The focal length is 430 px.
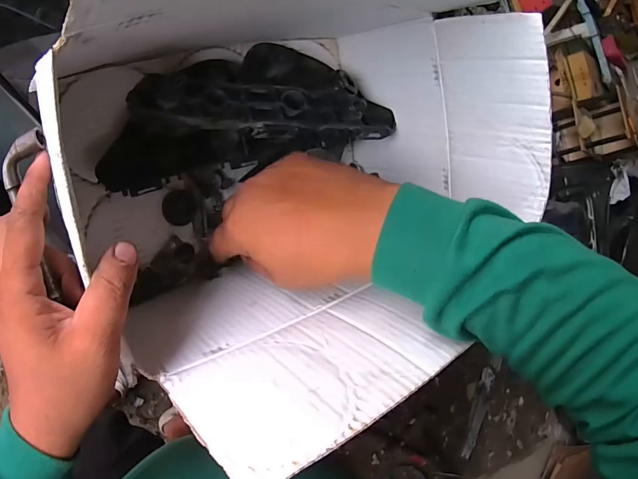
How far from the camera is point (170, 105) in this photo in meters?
0.299

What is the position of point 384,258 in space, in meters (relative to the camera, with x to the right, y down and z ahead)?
(0.039, 0.011, 0.252)

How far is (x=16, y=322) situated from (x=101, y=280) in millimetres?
53

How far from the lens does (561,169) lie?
2.209m

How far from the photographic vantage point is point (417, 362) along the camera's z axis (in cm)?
26.2

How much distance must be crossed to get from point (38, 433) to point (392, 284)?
228 millimetres

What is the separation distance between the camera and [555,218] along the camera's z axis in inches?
78.81

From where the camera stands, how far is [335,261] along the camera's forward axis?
0.270 metres

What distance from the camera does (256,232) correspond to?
0.285m

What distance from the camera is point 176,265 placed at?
37.6 cm

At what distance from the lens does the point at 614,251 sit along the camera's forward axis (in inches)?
88.61

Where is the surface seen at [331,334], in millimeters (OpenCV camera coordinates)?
(9, 66, 294)

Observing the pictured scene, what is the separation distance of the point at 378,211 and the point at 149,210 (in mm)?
208

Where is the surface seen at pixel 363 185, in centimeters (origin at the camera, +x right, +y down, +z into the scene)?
(2.9, -3.5, 27.5)

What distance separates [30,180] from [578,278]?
318mm

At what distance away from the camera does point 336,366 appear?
262mm

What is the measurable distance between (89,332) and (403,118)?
361 millimetres
